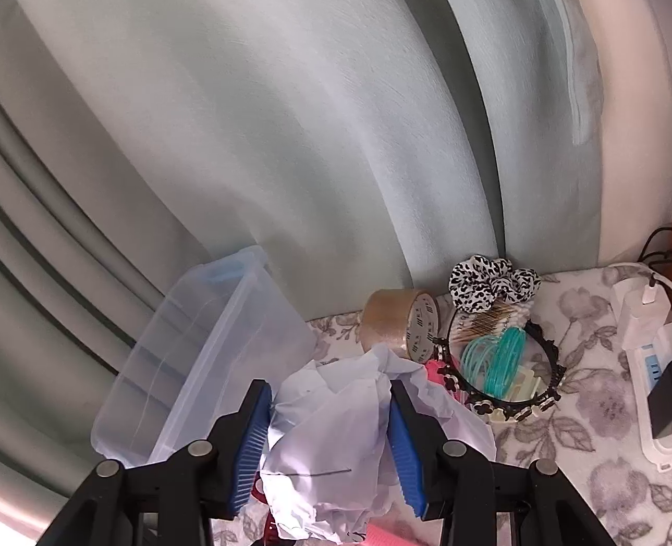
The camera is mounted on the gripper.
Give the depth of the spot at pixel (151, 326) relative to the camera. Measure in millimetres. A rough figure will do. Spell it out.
four hundred twenty-one millimetres
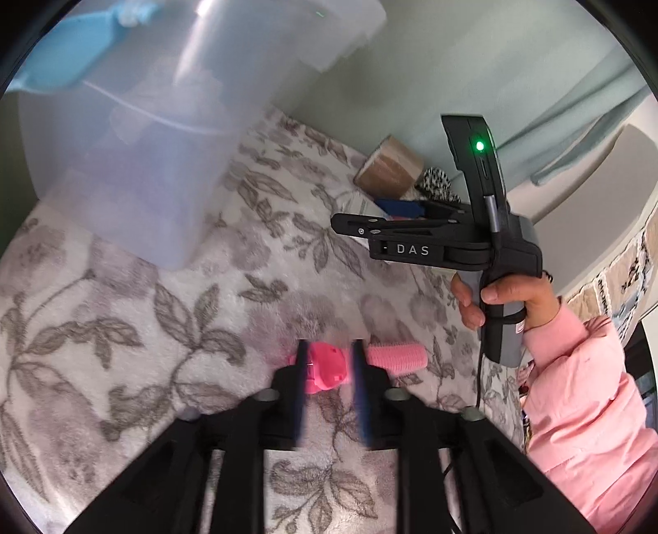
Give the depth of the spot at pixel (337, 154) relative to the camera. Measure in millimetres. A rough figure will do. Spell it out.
three hundred thirty-seven millimetres
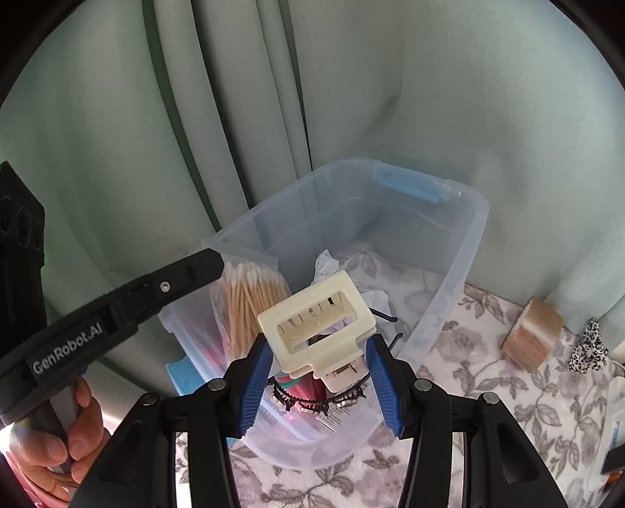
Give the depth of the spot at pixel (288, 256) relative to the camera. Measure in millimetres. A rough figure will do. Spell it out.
two hundred eighty-one millimetres
